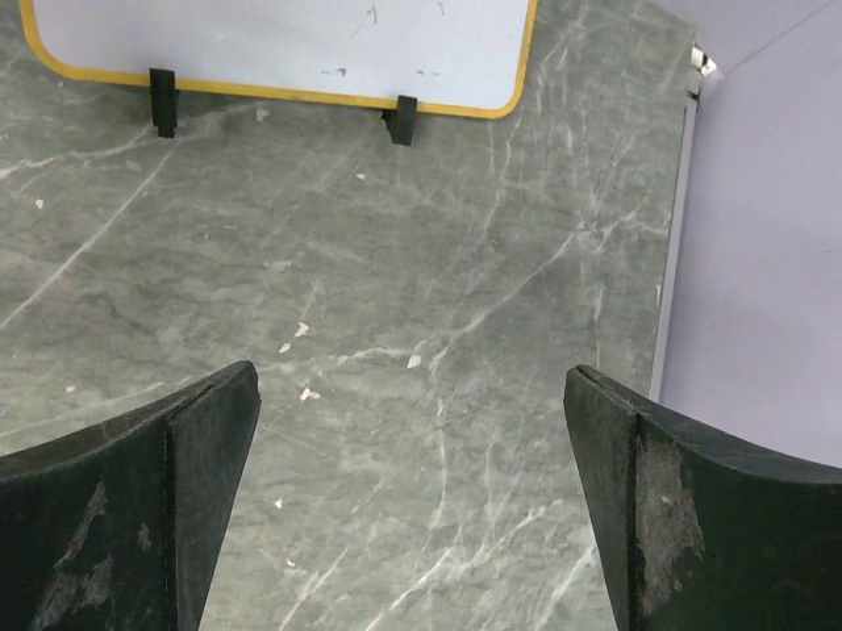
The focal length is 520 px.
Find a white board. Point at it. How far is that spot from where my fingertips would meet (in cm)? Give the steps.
Where the fingertips would meet: at (420, 370), depth: about 14.9 cm
White board: at (449, 53), depth: about 34.6 cm
Ahead = object depth - fingertip depth = 34.6 - 14.9 = 19.7 cm
Right of the fingertips: about 1.5 cm
Down from the fingertips: about -19.1 cm
Straight-line distance = sqrt(ahead^2 + right^2 + down^2) = sqrt(19.7^2 + 1.5^2 + (-19.1)^2) = 27.5 cm
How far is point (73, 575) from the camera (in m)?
0.073
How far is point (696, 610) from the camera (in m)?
0.078
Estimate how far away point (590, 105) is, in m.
0.437
